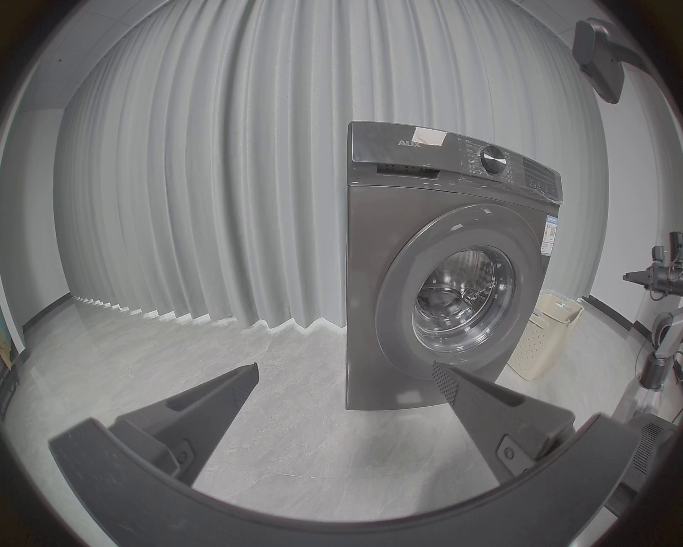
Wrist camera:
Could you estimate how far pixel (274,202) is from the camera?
About 836 mm

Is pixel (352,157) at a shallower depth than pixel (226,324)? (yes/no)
Yes

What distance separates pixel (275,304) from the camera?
About 1002 mm

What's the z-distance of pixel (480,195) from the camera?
About 300 mm

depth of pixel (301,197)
About 802 mm

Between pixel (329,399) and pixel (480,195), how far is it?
About 791 mm

